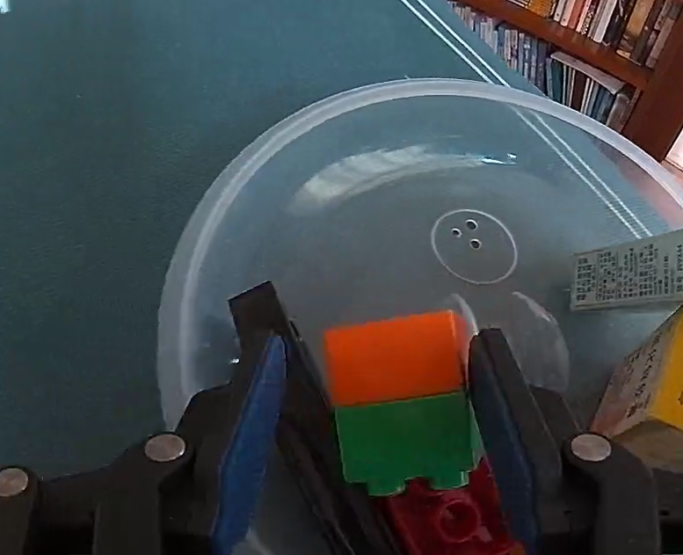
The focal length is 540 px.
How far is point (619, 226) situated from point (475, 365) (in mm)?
153

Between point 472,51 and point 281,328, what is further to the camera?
point 472,51

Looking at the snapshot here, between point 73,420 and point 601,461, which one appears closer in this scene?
point 601,461

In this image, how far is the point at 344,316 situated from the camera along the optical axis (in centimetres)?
18.6

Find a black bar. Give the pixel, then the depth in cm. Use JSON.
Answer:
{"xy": [327, 472], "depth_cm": 13.7}

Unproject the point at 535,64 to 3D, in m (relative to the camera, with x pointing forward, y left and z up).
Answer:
(1.312, -0.525, 0.566)

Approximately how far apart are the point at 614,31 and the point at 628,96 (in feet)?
0.58

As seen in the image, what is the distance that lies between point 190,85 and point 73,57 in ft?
0.25

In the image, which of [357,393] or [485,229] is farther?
[485,229]

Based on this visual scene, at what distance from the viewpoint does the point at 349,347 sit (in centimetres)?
12.5

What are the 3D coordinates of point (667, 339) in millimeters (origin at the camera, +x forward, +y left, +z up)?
(147, -101, -23)

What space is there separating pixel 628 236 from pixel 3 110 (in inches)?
12.14

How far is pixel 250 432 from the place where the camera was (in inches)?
3.62

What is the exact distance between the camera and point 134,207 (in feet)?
0.67

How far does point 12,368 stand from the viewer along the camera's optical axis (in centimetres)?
16.0

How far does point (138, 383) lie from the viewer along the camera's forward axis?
6.54 inches

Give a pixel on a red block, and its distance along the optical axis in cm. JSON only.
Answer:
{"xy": [451, 529], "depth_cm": 13.5}

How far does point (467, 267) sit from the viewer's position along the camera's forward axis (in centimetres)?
20.4

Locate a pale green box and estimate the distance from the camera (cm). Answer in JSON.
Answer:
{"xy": [652, 274], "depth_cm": 15.6}

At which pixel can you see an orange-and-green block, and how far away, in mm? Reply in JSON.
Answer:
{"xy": [403, 414], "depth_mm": 121}

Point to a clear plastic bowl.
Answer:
(294,181)

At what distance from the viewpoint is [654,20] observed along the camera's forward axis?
1.03m
